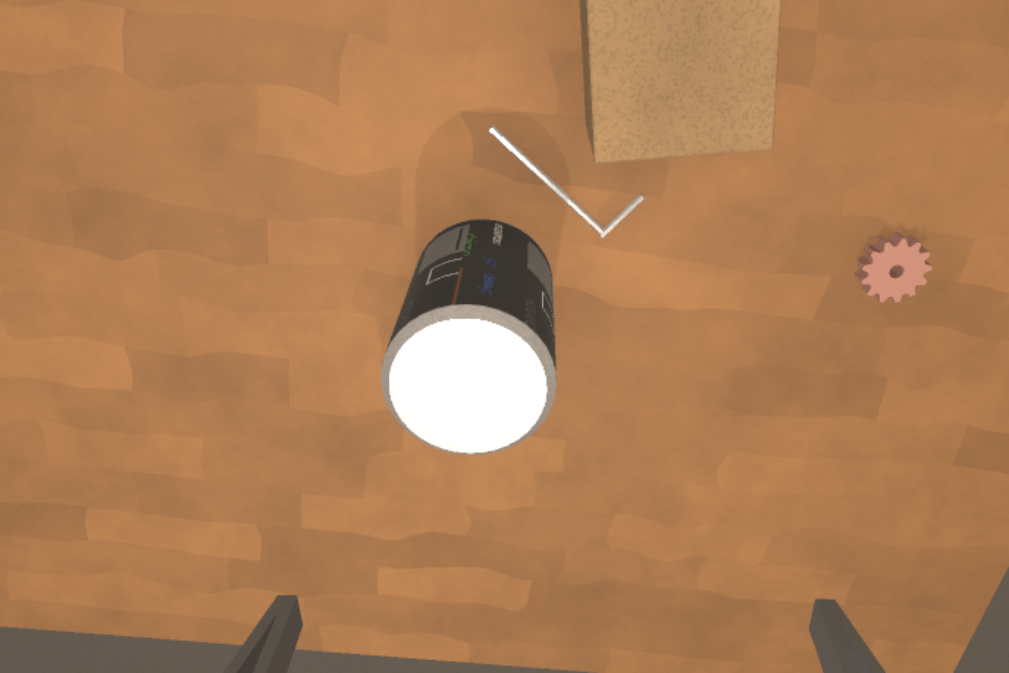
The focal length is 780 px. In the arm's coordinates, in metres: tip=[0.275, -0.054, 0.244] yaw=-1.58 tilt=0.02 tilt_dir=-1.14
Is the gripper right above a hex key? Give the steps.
Hex key: at (561, 193)
Where the gripper would land: (545, 159)
Gap right in the image ≈ 0.008 m
Gap up in the image ≈ -0.017 m
Image right, in the arm's axes = (cos(yaw), sin(yaw)) = (cos(-1.58), sin(-1.58)) = (-0.009, -1.000)
Image up, in the arm's axes = (-sin(yaw), cos(yaw)) = (1.000, -0.009)
Move = gap right × image right + gap up × image up = 0.008 × (-0.009, -1.000) + (-0.017) × (1.000, -0.009) = (-0.017, -0.008) m
Target = tip + move = (0.275, -0.054) + (-0.017, -0.008) = (0.258, -0.062) m
Distance to move = √((-0.017)² + (-0.008)²) = 0.019 m
Lined up (within 0.02 m)? 0.019 < 0.02, so yes
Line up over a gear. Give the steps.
Gear: at (902, 272)
Where the gripper would land: (545, 159)
Gap right in the image ≈ 0.189 m
Gap up in the image ≈ -0.059 m
Image right, in the arm's axes = (cos(yaw), sin(yaw)) = (cos(-1.58), sin(-1.58)) = (-0.009, -1.000)
Image up, in the arm's axes = (-sin(yaw), cos(yaw)) = (1.000, -0.009)
Move = gap right × image right + gap up × image up = 0.189 × (-0.009, -1.000) + (-0.059) × (1.000, -0.009) = (-0.061, -0.188) m
Target = tip + move = (0.275, -0.054) + (-0.061, -0.188) = (0.214, -0.242) m
Distance to move = √((-0.061)² + (-0.188)²) = 0.198 m
Already lined up (within 0.02 m)? 0.198 ≥ 0.02, so no
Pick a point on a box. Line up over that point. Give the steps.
Box: at (679, 60)
Where the gripper would land: (545, 159)
Gap right in the image ≈ 0.052 m
Gap up in the image ≈ 0.058 m
Image right, in the arm's axes = (cos(yaw), sin(yaw)) = (cos(-1.58), sin(-1.58)) = (-0.009, -1.000)
Image up, in the arm's axes = (-sin(yaw), cos(yaw)) = (1.000, -0.009)
Move = gap right × image right + gap up × image up = 0.052 × (-0.009, -1.000) + 0.058 × (1.000, -0.009) = (0.058, -0.053) m
Target = tip + move = (0.275, -0.054) + (0.058, -0.053) = (0.333, -0.107) m
Distance to move = √(0.058² + (-0.053)²) = 0.079 m
Already lined up (within 0.02 m)? 0.079 ≥ 0.02, so no
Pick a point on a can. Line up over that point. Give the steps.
Can: at (475, 341)
Where the gripper would land: (545, 159)
Gap right in the image ≈ -0.030 m
Gap up in the image ≈ -0.044 m
Image right, in the arm's axes = (cos(yaw), sin(yaw)) = (cos(-1.58), sin(-1.58)) = (-0.009, -1.000)
Image up, in the arm's axes = (-sin(yaw), cos(yaw)) = (1.000, -0.009)
Move = gap right × image right + gap up × image up = -0.030 × (-0.009, -1.000) + (-0.044) × (1.000, -0.009) = (-0.044, 0.030) m
Target = tip + move = (0.275, -0.054) + (-0.044, 0.030) = (0.231, -0.024) m
Distance to move = √((-0.044)² + 0.030²) = 0.053 m
Already lined up (within 0.02 m)? 0.053 ≥ 0.02, so no
